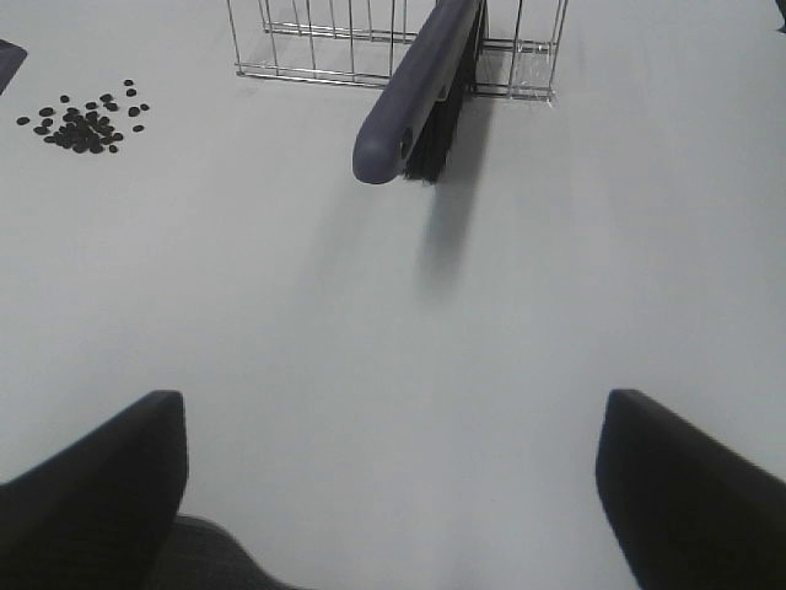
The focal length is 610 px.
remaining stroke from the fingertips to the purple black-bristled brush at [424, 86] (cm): 28.0
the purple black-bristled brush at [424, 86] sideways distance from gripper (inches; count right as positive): 1.0
